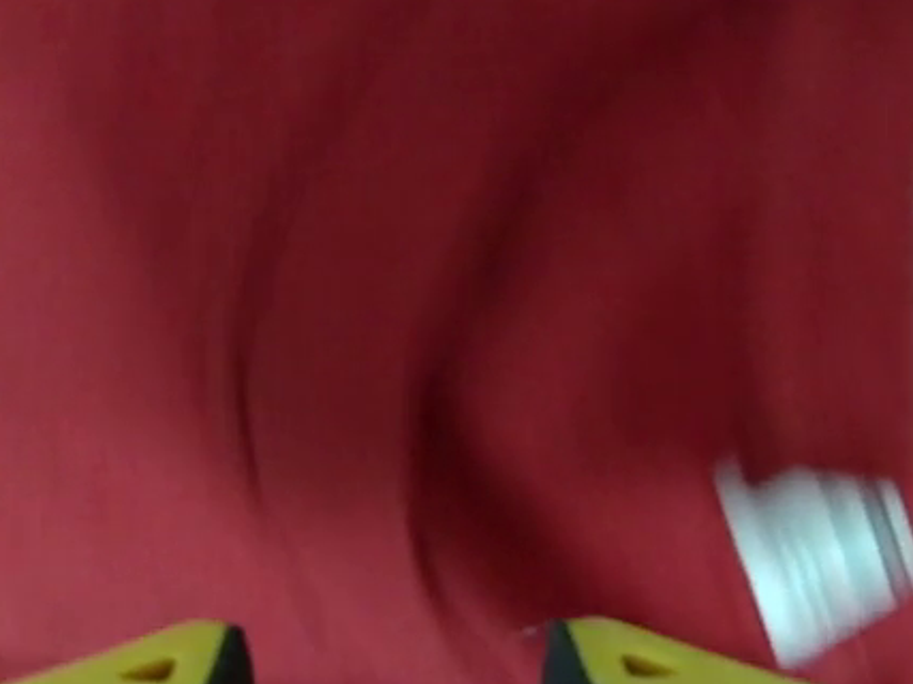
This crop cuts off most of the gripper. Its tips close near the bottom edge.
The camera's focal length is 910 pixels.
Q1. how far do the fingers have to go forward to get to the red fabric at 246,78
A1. The red fabric at 246,78 is 3.9 centimetres ahead.

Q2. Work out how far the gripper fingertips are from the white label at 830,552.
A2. Looks like 5.6 centimetres.

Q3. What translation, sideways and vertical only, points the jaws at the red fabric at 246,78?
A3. Just 2.1 centimetres to the left and 5.3 centimetres up.

